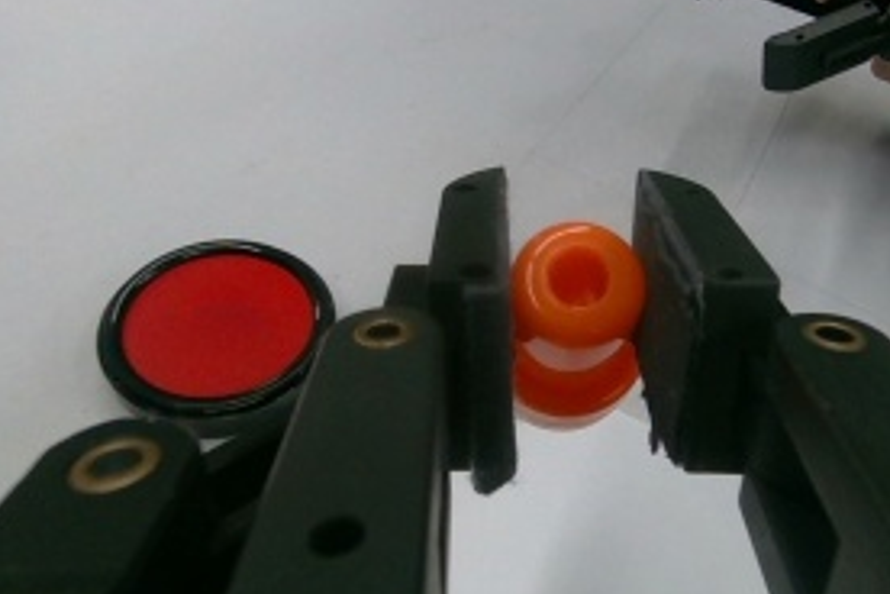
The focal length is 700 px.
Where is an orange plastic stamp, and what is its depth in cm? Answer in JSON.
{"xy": [575, 266], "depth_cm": 10.5}
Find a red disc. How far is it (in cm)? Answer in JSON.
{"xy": [220, 321], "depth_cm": 21.6}
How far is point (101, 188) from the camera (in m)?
0.26
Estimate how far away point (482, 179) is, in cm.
11.0
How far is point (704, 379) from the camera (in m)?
0.09
